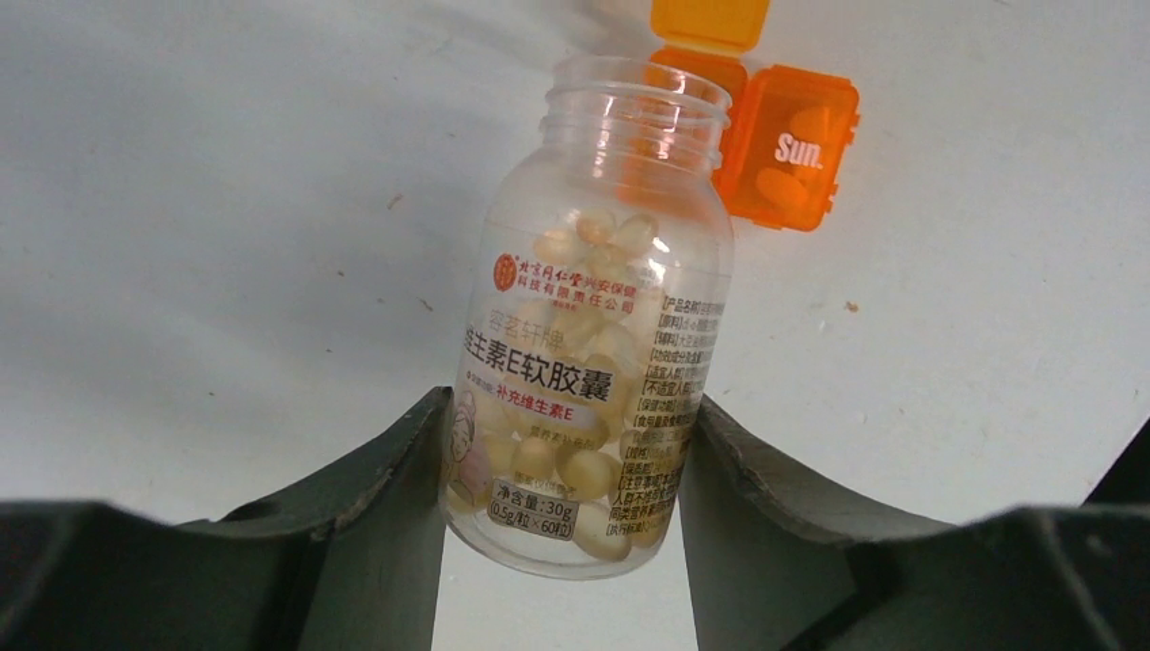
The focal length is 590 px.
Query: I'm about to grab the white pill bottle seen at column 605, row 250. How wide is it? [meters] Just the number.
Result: 0.046
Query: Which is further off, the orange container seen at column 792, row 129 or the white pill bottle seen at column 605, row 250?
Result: orange container
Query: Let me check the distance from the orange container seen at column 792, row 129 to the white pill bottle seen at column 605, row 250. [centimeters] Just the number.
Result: 8.5
